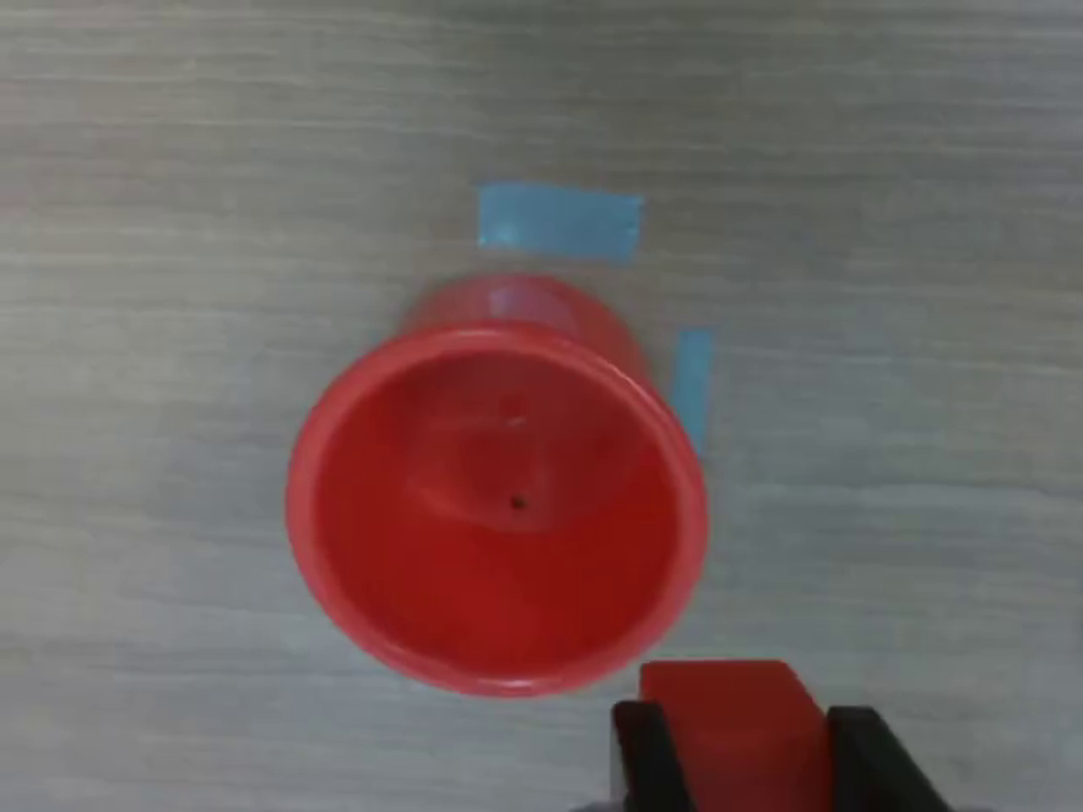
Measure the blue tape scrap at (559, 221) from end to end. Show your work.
Actual span: about 4.3 cm
Edge pixels: (479, 211), (638, 231)
Span in pixels = sqrt((638 - 479)^2 + (231 - 211)^2) = 160 px
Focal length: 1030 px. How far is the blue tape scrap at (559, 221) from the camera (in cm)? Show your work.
Distance = focal length * actual span / span in pixels = 1030 * 4.3 / 160 = 27.7 cm
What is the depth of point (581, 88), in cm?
26.6
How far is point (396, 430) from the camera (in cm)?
29.2
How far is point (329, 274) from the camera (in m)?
0.288
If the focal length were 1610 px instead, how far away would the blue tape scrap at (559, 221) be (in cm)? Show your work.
Distance = focal length * actual span / span in pixels = 1610 * 4.3 / 160 = 43.3 cm
